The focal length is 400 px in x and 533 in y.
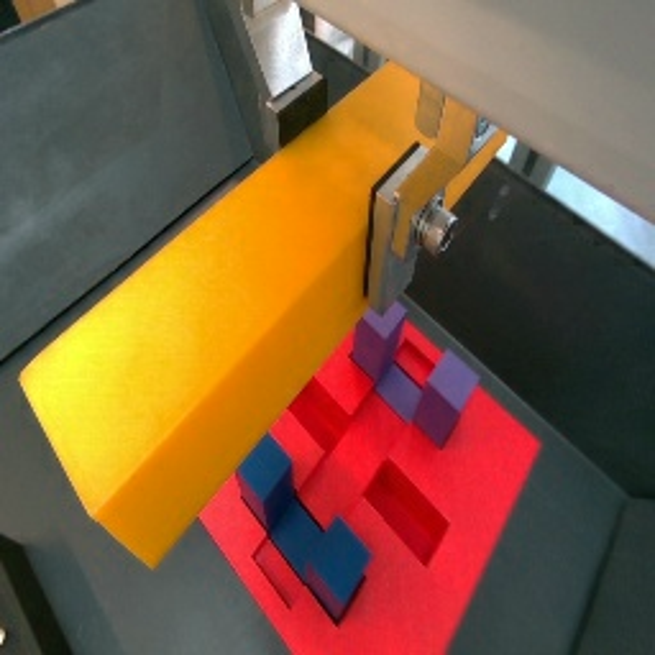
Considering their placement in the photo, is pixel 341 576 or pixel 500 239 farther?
pixel 500 239

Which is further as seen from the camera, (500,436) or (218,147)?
(218,147)

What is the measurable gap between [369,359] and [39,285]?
0.370m

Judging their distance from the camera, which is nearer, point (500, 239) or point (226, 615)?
point (226, 615)

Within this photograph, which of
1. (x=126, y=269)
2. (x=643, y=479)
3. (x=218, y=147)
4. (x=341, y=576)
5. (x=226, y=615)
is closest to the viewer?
(x=341, y=576)

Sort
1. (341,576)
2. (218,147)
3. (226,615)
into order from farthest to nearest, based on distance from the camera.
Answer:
(218,147) > (226,615) > (341,576)

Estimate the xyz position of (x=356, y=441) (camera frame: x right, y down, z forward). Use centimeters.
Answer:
(3.3, 7.6, 35.4)

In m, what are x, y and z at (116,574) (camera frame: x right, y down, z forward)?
(-0.176, 0.161, 0.342)

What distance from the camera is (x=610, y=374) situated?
13.87 inches

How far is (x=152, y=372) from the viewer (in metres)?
0.094

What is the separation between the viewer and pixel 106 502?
8.1cm

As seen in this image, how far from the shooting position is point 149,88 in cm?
49.7

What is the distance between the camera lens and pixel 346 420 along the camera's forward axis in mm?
365

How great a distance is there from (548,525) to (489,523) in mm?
98

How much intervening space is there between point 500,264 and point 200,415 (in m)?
0.360

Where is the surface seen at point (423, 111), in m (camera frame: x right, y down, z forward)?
(0.031, -0.049, 0.121)

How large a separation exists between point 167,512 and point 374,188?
86 mm

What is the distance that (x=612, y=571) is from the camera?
0.343 metres

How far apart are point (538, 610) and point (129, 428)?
38.0 centimetres

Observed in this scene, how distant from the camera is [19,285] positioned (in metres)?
0.430

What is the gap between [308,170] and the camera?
0.420ft

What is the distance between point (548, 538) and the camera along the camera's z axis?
14.39 inches

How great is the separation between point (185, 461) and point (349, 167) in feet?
0.269
